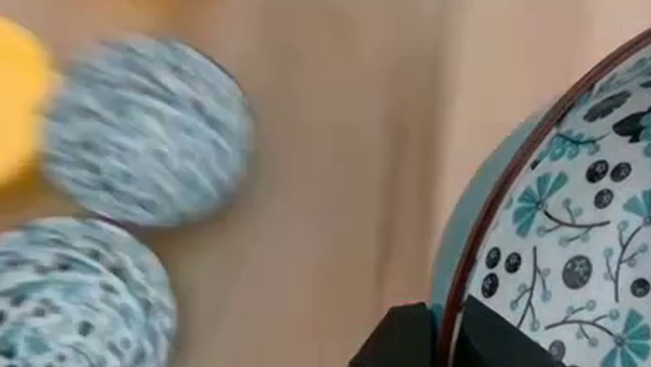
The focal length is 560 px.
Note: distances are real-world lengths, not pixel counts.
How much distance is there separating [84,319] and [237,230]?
0.110 meters

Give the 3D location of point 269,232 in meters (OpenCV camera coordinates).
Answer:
(-0.038, 0.035, 0.393)

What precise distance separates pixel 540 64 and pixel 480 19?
0.064 meters

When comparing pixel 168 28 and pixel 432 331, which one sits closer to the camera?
pixel 432 331

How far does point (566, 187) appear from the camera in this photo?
13.7 cm

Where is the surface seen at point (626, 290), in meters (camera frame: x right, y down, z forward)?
(0.085, 0.030, 0.147)

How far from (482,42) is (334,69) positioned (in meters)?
0.130

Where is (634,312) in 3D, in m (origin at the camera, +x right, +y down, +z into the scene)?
(0.087, 0.036, 0.147)

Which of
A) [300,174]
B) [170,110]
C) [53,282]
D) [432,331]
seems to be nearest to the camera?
[432,331]

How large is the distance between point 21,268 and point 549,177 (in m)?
0.294

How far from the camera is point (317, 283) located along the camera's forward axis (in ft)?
1.268

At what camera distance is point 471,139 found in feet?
1.430

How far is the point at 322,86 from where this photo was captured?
0.431 m

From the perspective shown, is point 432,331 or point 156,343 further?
point 156,343

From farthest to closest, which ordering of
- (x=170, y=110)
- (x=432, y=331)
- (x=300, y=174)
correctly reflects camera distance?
(x=300, y=174) → (x=170, y=110) → (x=432, y=331)

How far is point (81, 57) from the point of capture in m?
0.353

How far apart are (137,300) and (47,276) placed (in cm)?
5.0

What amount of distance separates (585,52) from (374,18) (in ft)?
0.626

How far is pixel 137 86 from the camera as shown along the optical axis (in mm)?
361

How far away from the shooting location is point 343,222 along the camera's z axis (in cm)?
40.2

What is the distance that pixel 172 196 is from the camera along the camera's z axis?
1.135 feet

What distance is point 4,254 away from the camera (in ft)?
1.039

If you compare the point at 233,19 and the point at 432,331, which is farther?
the point at 233,19
